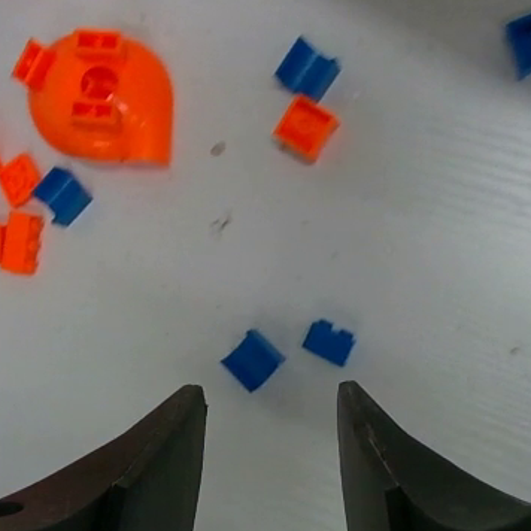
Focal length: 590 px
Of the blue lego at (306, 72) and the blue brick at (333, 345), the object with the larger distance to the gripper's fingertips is the blue lego.
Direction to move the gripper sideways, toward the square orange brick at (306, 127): right.
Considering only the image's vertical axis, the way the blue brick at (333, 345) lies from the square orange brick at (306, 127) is down.
